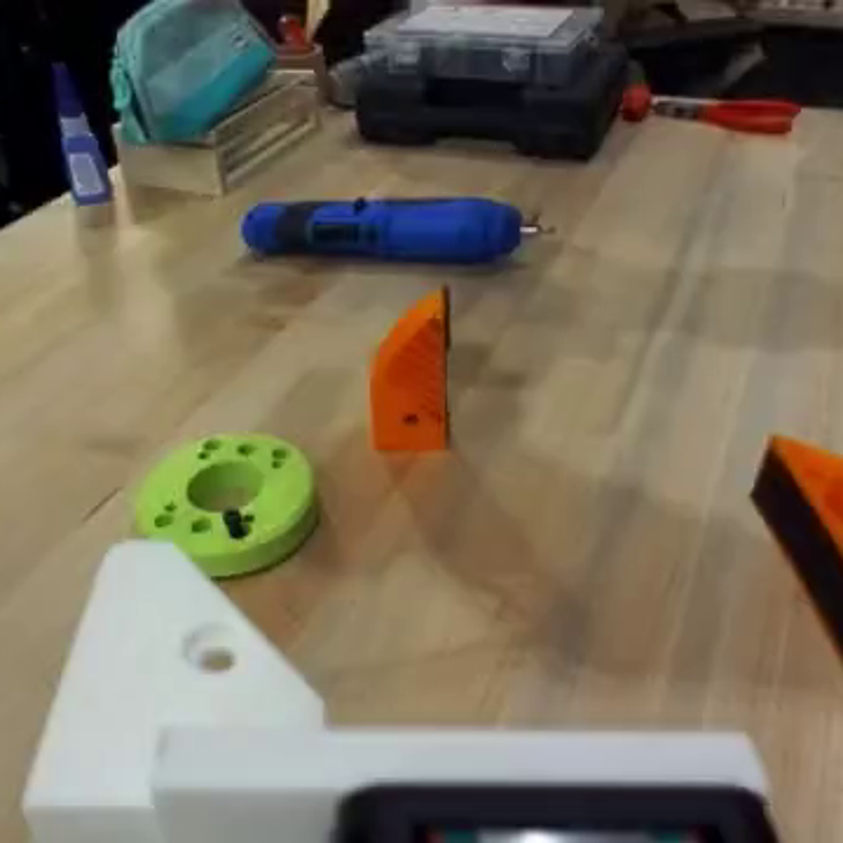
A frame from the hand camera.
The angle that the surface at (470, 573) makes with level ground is 0 degrees.
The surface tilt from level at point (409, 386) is 83 degrees.
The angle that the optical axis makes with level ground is 37 degrees.
